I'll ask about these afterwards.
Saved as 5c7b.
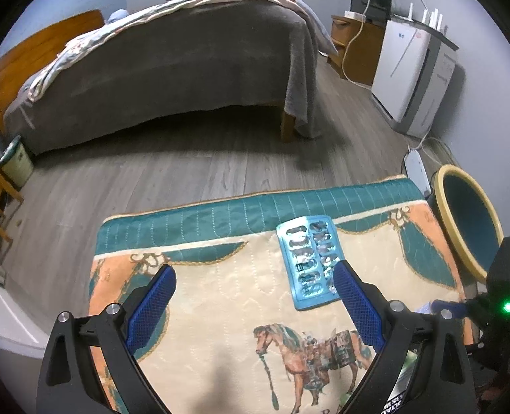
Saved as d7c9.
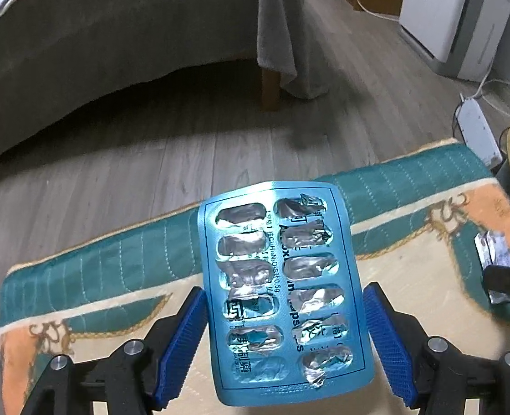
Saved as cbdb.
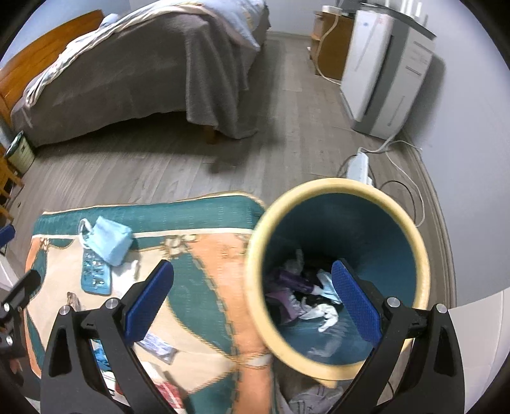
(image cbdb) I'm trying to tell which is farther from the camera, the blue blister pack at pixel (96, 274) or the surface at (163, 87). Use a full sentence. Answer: As for the blue blister pack at pixel (96, 274) and the surface at (163, 87), the farther away is the surface at (163, 87).
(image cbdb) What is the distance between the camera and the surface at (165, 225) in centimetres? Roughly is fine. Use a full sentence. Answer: From where the picture was taken, the surface at (165, 225) is about 24 cm away.
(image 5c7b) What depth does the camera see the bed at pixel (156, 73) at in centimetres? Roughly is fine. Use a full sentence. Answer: From the lens, the bed at pixel (156, 73) is about 48 cm away.
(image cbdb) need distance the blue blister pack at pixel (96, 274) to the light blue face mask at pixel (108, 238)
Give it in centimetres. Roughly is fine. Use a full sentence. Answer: The 3D distance between the blue blister pack at pixel (96, 274) and the light blue face mask at pixel (108, 238) comes to 7 cm.
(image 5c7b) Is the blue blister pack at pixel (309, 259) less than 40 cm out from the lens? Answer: yep
